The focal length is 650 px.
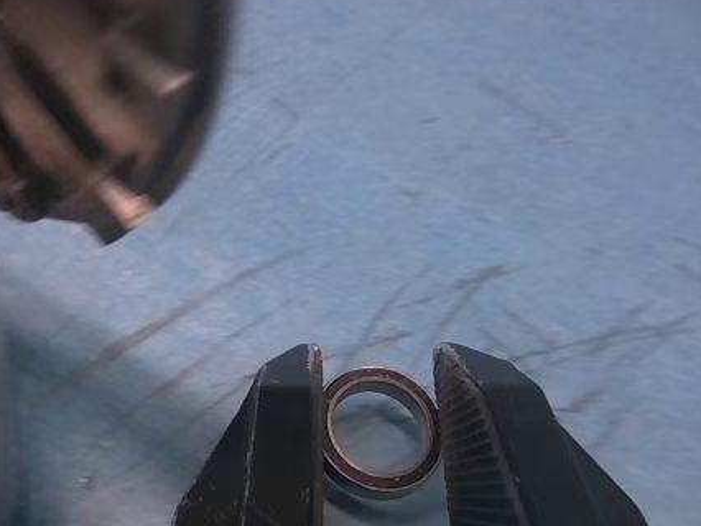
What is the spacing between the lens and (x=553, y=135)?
170 millimetres

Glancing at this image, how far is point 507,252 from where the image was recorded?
0.458 ft

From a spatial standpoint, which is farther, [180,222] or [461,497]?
[180,222]

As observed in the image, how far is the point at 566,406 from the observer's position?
0.117 metres

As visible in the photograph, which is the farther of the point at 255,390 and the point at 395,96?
the point at 395,96

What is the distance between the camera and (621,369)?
12.5cm

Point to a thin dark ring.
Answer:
(379, 431)

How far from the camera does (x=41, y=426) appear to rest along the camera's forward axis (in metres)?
0.094

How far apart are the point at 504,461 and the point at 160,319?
0.065 metres

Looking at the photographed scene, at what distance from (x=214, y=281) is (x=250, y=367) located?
19 mm

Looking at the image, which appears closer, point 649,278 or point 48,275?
point 48,275

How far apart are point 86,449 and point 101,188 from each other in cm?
5.1

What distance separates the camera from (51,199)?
0.065 metres

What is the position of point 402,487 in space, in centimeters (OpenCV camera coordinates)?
(0.8, 3.3, 9.5)

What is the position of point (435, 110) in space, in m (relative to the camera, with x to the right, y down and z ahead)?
(0.021, -0.038, 0.166)

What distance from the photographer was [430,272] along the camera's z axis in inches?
5.16

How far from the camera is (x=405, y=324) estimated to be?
4.78 inches

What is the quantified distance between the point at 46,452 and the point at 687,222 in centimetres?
14.5
